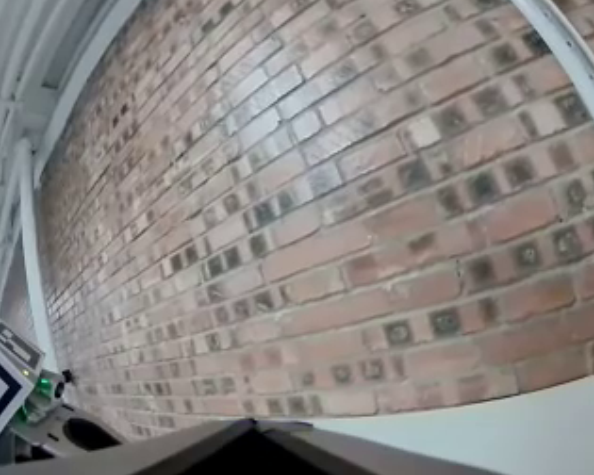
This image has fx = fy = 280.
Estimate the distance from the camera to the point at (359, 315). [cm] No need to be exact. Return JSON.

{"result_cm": 51}

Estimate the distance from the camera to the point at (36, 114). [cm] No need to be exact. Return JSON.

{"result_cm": 149}

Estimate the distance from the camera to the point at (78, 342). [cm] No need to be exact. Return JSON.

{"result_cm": 121}

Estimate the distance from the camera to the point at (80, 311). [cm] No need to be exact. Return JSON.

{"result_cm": 117}

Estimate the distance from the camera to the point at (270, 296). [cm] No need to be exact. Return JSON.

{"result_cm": 60}

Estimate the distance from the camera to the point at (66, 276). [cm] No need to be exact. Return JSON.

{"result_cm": 127}

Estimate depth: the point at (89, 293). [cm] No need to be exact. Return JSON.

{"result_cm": 110}

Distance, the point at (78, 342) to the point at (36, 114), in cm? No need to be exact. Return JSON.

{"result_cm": 165}

